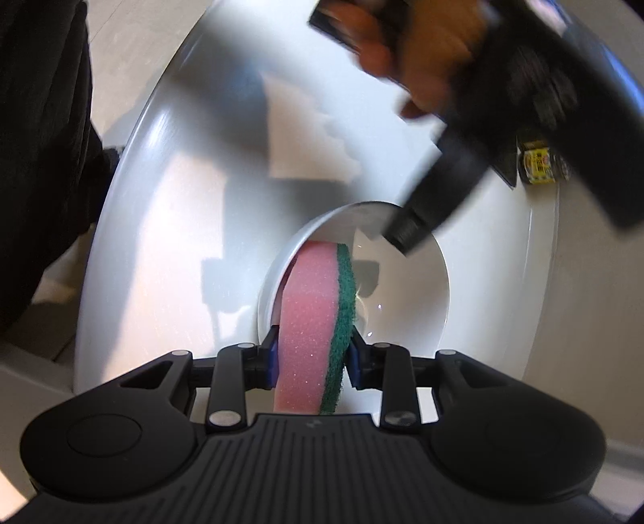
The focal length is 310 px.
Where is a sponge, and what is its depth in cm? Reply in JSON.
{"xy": [318, 299], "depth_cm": 11.7}
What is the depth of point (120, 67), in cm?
74.8
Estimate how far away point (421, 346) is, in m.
0.257
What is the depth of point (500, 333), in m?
0.397
